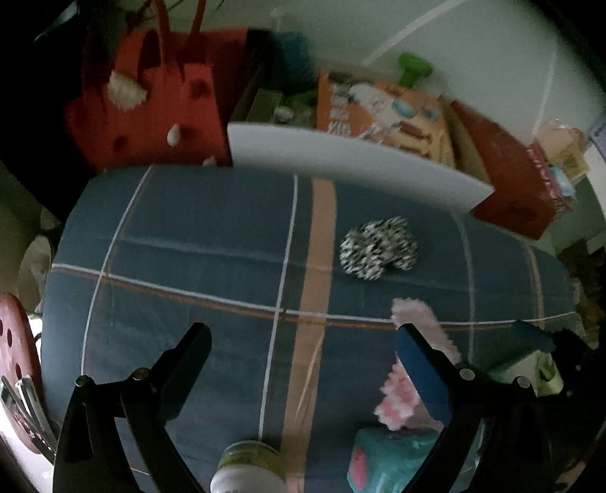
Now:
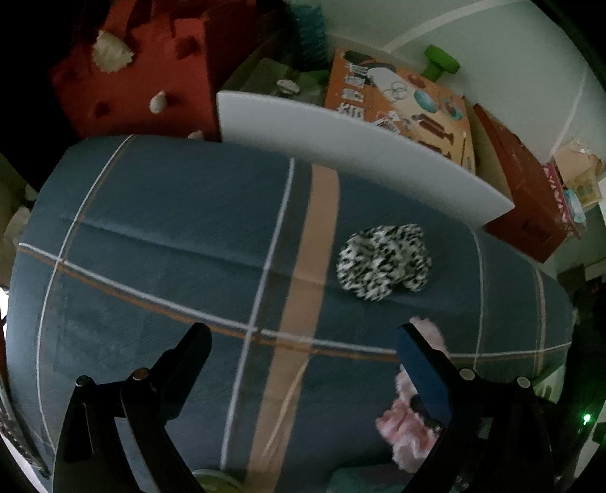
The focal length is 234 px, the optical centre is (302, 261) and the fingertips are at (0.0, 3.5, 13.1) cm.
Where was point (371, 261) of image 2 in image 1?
[365, 248]
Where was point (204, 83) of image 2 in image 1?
[215, 118]
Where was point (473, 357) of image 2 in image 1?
[468, 324]
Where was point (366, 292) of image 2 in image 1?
[364, 274]
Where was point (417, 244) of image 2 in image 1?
[401, 231]
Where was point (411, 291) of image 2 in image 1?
[401, 270]
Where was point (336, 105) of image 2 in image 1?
[326, 124]
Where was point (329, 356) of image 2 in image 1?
[341, 327]
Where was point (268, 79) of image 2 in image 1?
[266, 108]
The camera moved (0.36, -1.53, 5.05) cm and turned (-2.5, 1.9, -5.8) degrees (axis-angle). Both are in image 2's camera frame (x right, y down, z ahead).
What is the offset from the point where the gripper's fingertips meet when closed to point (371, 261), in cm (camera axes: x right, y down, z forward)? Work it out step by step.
Same point in image 1: (365, 248)
Lens distortion: small
Corrected for the turn = (365, 248) rotated by (2.5, -1.9, 5.8) degrees = (358, 244)
Parallax in y = 244 − 261 = -17 px
Pixels from centre = 244 − 261 = -17 px
Depth = (focal length × move down − pixels from centre × move ahead) / parallax = (234 × (-1.53) − (-17) × 5.05) / (-17) = (-358.02 − (-85.85)) / (-17) = -272.17 / (-17) = 16.0 cm
Right of the camera ≈ 4.9 cm
Down from the camera ≈ 0.0 cm
Offset = (right, down, depth) − fingertips = (4.9, 0.0, 16.0) − (0.0, 3.5, 13.1) = (4.9, -3.5, 2.9) cm
Would closing now pinch that exact spot? no
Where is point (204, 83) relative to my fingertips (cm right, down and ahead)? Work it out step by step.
Same point in image 1: (215, 118)
Lens distortion: too large to triangulate
Depth ≈ 16.5 cm
Right of the camera ≈ -9.6 cm
Down from the camera ≈ -17.4 cm
Offset = (right, down, depth) − fingertips = (-9.6, -17.4, 16.5) − (0.0, 3.5, 13.1) = (-9.6, -20.9, 3.4) cm
Would closing now pinch that exact spot? no
